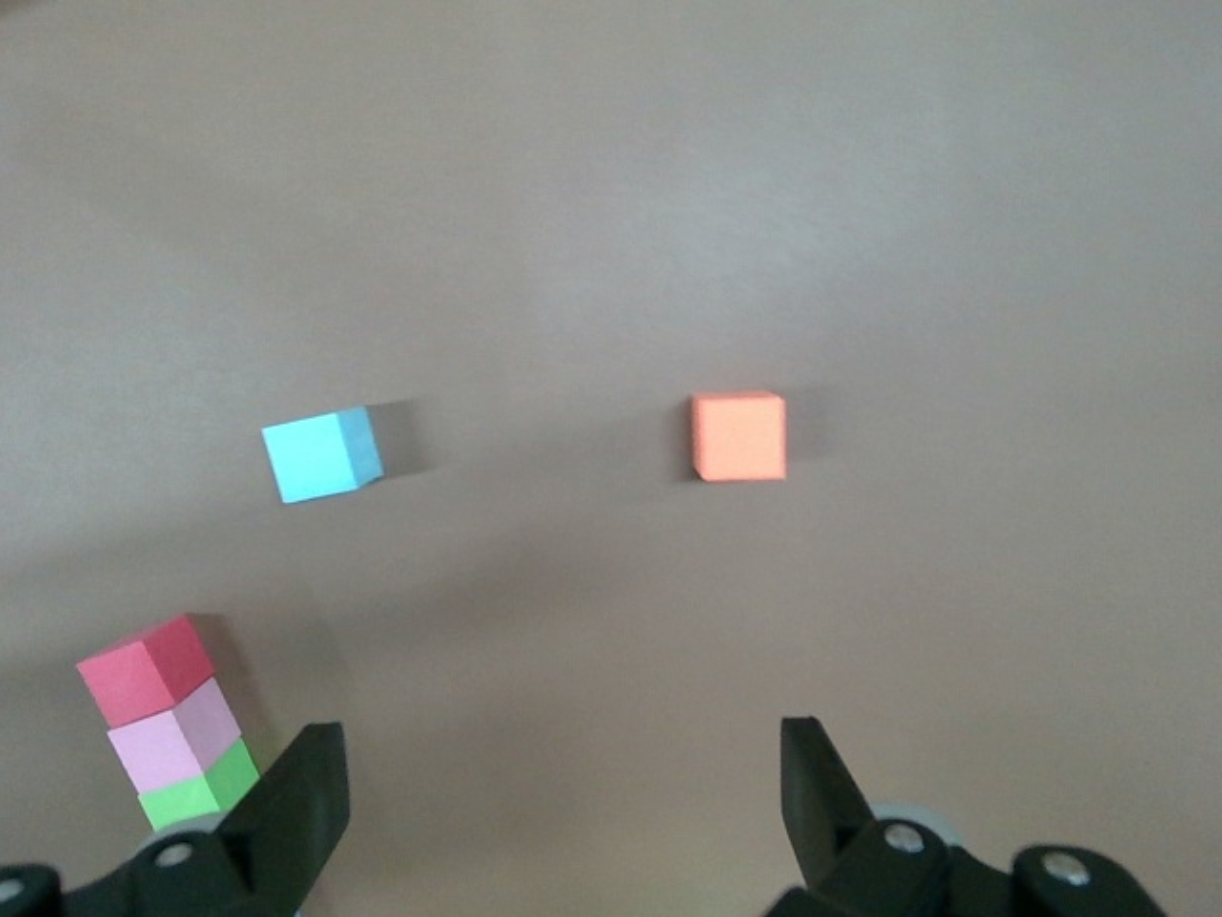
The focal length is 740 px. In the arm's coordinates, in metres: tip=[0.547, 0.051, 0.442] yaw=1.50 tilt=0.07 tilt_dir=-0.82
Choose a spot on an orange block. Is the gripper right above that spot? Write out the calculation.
Orange block: pixel (736, 425)
Spot straight below the gripper: (623, 443)
Gap right in the picture ≈ 0.083 m
Gap up in the picture ≈ 0.022 m
Picture right, in the arm's axes = (cos(yaw), sin(yaw)) = (cos(1.50), sin(1.50)) = (0.071, 0.997)
Picture up, in the arm's axes = (-sin(yaw), cos(yaw)) = (-0.997, 0.071)
Move = gap right × picture right + gap up × picture up = 0.083 × (0.071, 0.997) + 0.022 × (-0.997, 0.071) = (-0.016, 0.084) m
New position = tip + move = (0.547, 0.051) + (-0.016, 0.084) = (0.531, 0.135) m
Length of the move = √((-0.016)² + 0.084²) = 0.086 m
Lined up (within 0.02 m)? 0.086 ≥ 0.02, so no
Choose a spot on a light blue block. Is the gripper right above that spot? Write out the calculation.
Light blue block: pixel (325, 457)
Spot straight below the gripper: (623, 443)
Gap right in the picture ≈ -0.219 m
Gap up in the picture ≈ 0.000 m
Picture right, in the arm's axes = (cos(yaw), sin(yaw)) = (cos(1.50), sin(1.50)) = (0.071, 0.997)
Picture up, in the arm's axes = (-sin(yaw), cos(yaw)) = (-0.997, 0.071)
Move = gap right × picture right + gap up × picture up = -0.219 × (0.071, 0.997) + 0.000 × (-0.997, 0.071) = (-0.016, -0.218) m
New position = tip + move = (0.547, 0.051) + (-0.016, -0.218) = (0.531, -0.167) m
Length of the move = √((-0.016)² + (-0.218)²) = 0.219 m
Lined up (within 0.02 m)? 0.219 ≥ 0.02, so no
